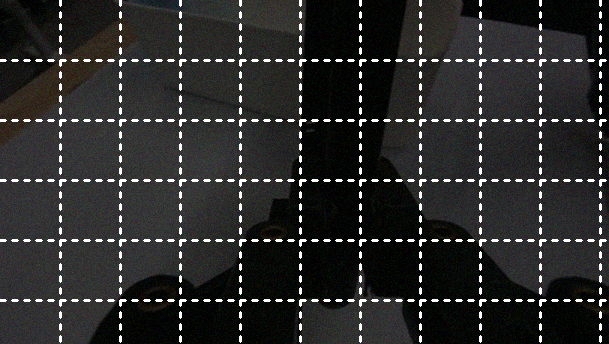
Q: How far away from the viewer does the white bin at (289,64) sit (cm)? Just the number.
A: 25.1
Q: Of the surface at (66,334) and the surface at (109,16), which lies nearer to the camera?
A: surface at (66,334)
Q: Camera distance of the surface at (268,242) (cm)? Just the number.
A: 7.0
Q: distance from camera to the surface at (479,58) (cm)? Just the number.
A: 35.9
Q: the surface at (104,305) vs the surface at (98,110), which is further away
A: surface at (98,110)
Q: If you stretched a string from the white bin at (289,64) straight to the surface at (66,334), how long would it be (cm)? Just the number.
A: 23.2
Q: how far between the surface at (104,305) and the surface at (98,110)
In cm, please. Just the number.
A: 20.5
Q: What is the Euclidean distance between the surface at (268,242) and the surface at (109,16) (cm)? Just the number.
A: 218.0
